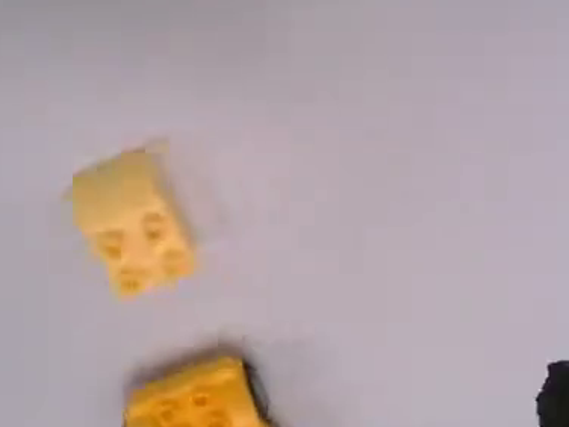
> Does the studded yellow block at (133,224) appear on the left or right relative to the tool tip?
left
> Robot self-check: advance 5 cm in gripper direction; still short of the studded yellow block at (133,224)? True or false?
true
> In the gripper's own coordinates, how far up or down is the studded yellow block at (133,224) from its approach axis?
down by 3.1 cm
